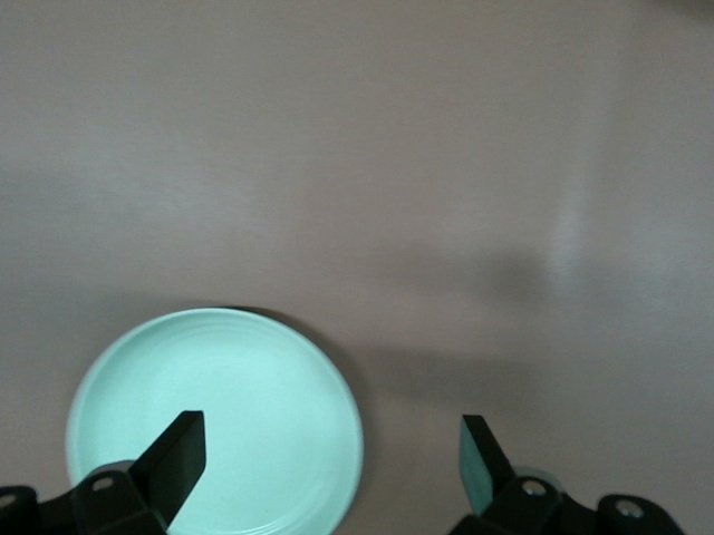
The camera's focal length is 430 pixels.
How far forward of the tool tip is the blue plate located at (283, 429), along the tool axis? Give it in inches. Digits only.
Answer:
5.9
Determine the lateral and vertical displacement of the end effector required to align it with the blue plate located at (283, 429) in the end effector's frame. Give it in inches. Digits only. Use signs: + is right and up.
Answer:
(-1.8, -2.7)
